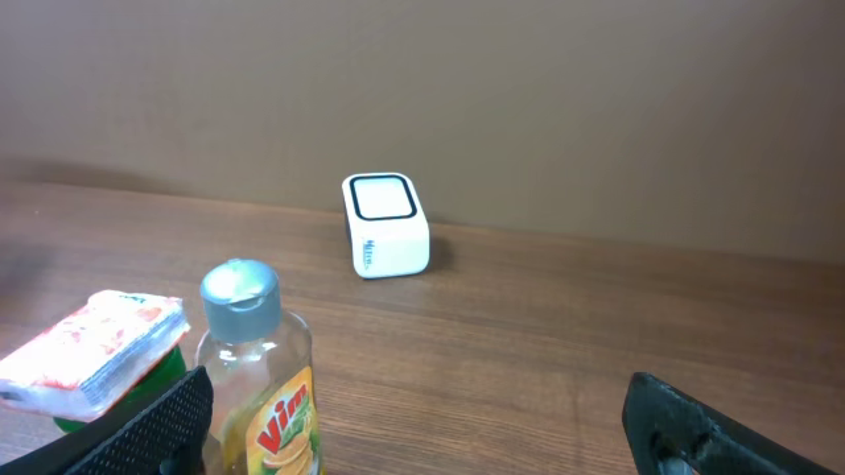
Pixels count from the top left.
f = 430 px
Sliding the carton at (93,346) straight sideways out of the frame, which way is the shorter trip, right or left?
left
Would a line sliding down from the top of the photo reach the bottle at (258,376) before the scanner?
no
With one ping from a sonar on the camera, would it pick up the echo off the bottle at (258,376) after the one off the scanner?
no
